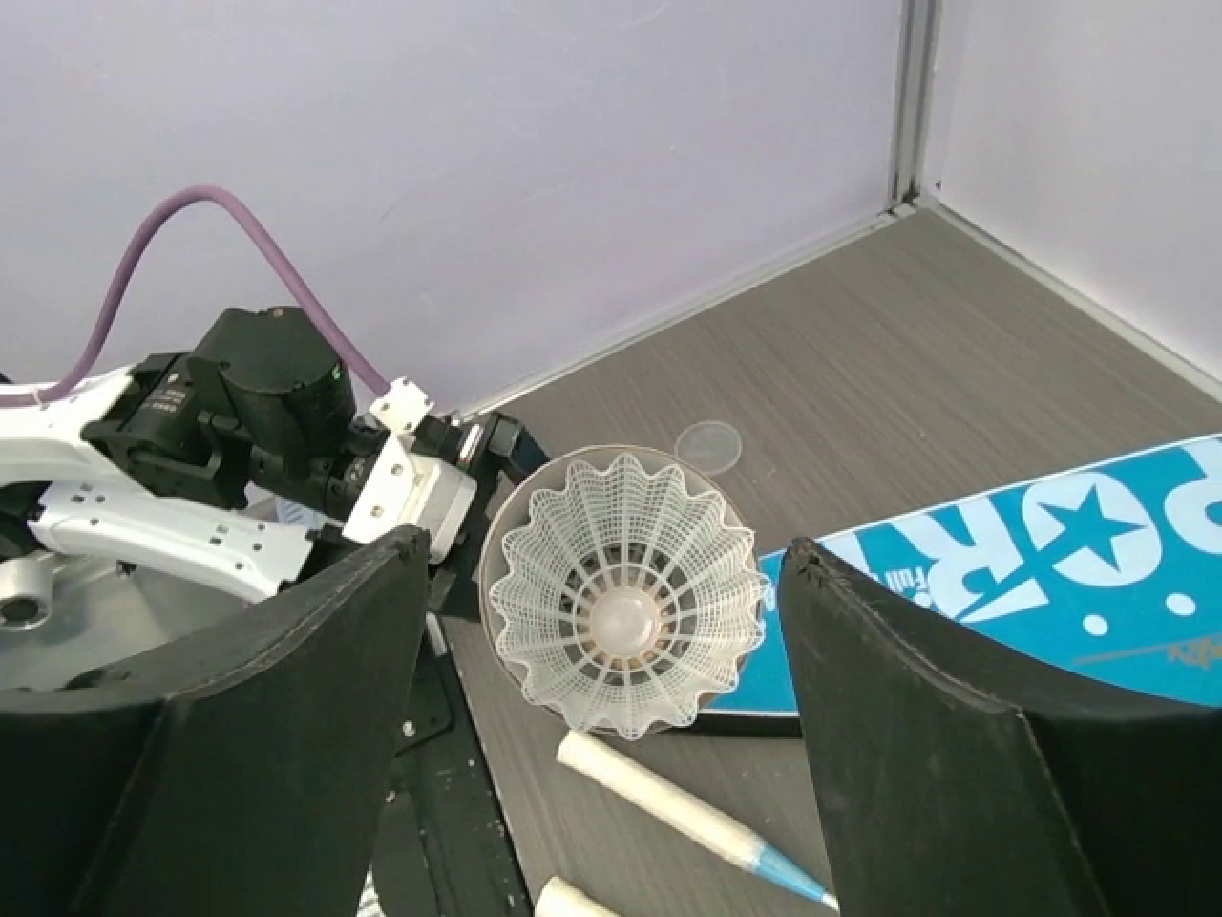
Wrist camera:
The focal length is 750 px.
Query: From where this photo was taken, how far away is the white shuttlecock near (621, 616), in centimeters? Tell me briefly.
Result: Looking through the camera, the white shuttlecock near (621, 616) is about 18.4 centimeters away.
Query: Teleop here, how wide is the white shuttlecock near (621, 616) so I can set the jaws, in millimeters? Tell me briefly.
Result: The white shuttlecock near (621, 616) is roughly 63 millimeters across.
